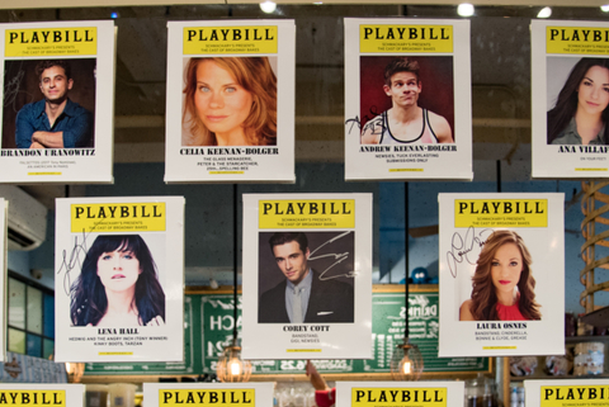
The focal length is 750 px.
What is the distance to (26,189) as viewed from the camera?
1583 millimetres

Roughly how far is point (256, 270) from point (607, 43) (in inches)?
35.6

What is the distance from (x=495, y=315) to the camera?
1.58 m

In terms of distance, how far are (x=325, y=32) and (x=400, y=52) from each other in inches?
6.6

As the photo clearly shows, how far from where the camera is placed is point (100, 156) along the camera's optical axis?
1588 millimetres

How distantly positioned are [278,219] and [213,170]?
0.57 ft

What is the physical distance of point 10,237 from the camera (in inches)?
62.0

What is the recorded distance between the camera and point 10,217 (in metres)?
1.58

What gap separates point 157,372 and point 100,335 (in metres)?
0.14

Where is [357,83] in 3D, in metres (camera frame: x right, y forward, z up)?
(0.11, 1.64, 0.26)

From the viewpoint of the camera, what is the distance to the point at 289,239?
1607 millimetres

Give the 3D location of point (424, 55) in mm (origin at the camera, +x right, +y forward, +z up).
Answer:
(257, 1657, 320)

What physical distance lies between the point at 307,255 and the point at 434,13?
1.99ft

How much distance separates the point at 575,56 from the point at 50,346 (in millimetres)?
1281

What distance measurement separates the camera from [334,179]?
1623 millimetres

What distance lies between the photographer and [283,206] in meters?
1.62

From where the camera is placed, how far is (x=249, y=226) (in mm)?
1606

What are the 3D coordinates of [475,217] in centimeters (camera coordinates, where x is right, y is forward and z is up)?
(36, 162, -3)
